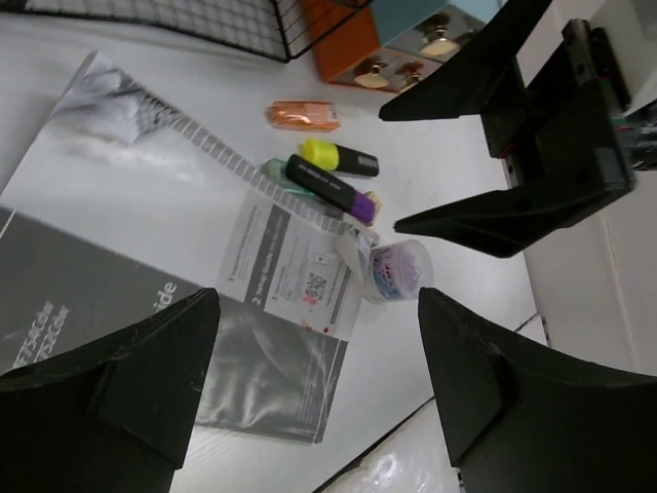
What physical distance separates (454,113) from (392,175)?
7.72 inches

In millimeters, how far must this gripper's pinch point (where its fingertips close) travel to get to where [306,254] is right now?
194

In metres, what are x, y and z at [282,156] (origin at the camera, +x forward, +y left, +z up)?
(0.364, 0.044, 0.086)

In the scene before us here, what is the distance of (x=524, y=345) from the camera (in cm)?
8.8

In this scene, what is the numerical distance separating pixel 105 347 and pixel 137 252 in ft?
0.595

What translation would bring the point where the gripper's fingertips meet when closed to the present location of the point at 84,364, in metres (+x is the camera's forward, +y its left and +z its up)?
(-0.070, 0.043, -0.006)

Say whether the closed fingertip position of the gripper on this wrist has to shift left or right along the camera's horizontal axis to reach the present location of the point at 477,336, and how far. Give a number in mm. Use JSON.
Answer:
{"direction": "right", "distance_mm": 40}

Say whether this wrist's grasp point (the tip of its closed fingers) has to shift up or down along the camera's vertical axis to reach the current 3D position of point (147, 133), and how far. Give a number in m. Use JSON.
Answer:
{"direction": "up", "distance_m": 0.086}

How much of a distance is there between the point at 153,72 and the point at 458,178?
0.464 m

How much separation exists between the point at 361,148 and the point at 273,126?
0.125 metres

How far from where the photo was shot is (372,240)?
37.1 cm

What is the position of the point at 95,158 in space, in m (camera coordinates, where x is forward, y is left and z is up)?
(0.238, 0.141, 0.056)

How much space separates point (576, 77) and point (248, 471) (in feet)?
1.064

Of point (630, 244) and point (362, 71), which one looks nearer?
point (362, 71)

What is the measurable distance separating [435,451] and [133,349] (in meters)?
0.437

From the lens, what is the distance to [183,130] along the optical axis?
0.261 meters

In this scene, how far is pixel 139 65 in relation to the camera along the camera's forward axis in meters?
0.281

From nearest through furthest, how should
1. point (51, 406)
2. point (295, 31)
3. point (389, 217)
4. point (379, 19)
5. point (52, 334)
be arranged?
point (51, 406), point (52, 334), point (379, 19), point (295, 31), point (389, 217)

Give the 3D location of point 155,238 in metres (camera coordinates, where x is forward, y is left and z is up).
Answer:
(0.263, 0.116, 0.009)

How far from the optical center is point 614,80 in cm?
20.0

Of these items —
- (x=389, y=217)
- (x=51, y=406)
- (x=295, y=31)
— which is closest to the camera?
(x=51, y=406)

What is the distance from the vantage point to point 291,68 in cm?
39.2

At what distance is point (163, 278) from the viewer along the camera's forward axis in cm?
26.3

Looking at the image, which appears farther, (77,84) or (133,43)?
(133,43)

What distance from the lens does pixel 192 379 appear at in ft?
0.403

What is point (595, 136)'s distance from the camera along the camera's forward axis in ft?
0.642

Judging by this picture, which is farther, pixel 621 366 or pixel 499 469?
pixel 621 366
